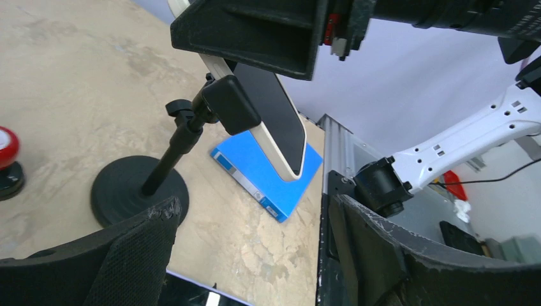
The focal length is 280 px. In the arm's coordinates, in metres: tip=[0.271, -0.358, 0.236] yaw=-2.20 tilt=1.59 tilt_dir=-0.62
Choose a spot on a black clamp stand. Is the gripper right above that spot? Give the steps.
Black clamp stand: at (138, 181)
Where the gripper would land: (158, 305)
Gap right in the image ≈ -0.065 m
Gap up in the image ≈ 0.126 m
Image right, in the arm's axes = (cos(yaw), sin(yaw)) = (cos(-2.20), sin(-2.20)) = (-0.589, -0.808)
Image up, in the arm's axes = (-sin(yaw), cos(yaw)) = (0.808, -0.589)
Move = gap right × image right + gap up × image up = -0.065 × (-0.589, -0.808) + 0.126 × (0.808, -0.589) = (0.140, -0.022) m
Goal = tip + move = (0.271, -0.358) + (0.140, -0.022) = (0.411, -0.380) m
Distance to move = √(0.140² + (-0.022)²) = 0.142 m
Lined up (within 0.02 m)? 0.142 ≥ 0.02, so no
